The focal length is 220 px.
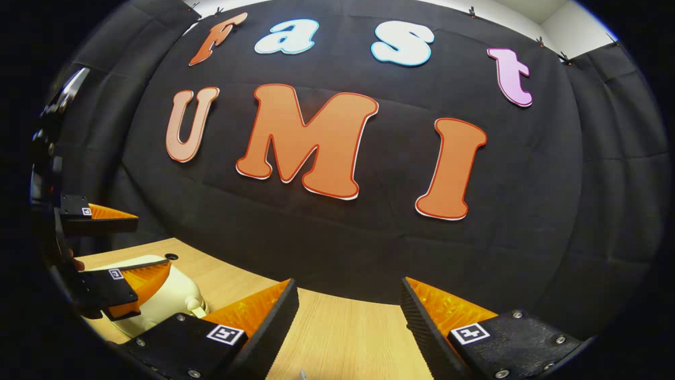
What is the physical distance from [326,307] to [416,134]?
62.5cm

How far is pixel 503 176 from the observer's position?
49.1 centimetres

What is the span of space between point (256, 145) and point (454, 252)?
2.192 feet

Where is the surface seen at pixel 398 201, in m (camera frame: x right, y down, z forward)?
(0.157, 0.035, 0.542)

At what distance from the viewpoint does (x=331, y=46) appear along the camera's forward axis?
21.69 inches

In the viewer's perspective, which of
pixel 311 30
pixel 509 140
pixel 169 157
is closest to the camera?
pixel 509 140

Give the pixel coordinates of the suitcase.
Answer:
(179, 294)

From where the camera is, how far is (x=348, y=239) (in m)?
0.582

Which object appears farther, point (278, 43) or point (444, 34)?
point (278, 43)

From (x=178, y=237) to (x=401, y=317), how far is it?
3.011ft

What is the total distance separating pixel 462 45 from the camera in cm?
47.6

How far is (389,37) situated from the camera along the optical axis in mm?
521

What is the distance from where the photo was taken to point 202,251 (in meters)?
0.712

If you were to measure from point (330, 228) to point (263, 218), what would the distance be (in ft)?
0.669

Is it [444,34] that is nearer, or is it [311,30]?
[444,34]

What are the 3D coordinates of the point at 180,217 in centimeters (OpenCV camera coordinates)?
(-61.3, 12.4, 68.0)

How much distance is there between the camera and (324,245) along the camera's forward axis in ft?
1.964

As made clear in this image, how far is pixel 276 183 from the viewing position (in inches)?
23.19
